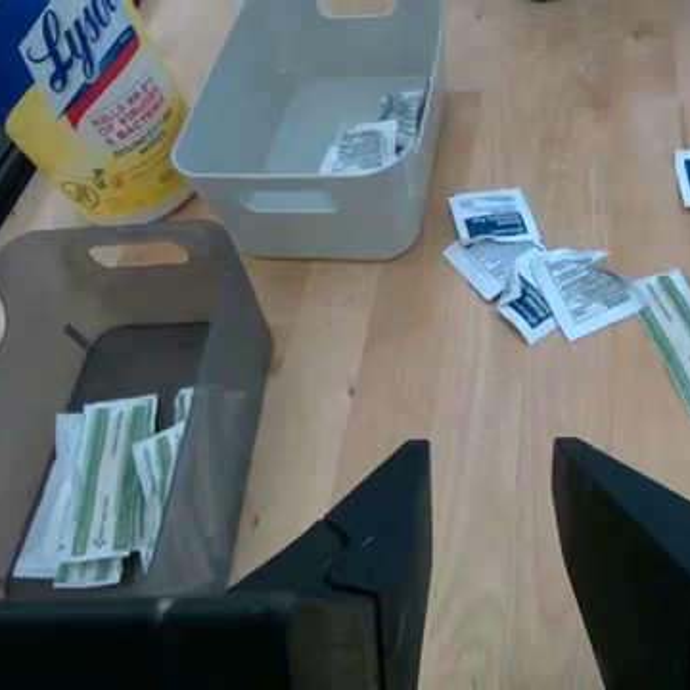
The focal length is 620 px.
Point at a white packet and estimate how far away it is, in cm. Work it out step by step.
Pixel: (591, 298)
Endpoints: (567, 250), (605, 326)
Size in pixels = sqrt((605 - 567)^2 + (326 - 250)^2) = 85 px
Real size ≈ 5.0 cm
Depth = focal length * real size / size in pixels = 620 * 5.0 / 85 = 36.5 cm
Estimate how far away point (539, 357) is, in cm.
34.3
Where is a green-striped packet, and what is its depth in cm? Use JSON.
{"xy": [673, 315], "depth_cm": 34.2}
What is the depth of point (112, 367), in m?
0.377
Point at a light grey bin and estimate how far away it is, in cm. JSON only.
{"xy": [305, 69], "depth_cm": 48.1}
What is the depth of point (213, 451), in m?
0.294
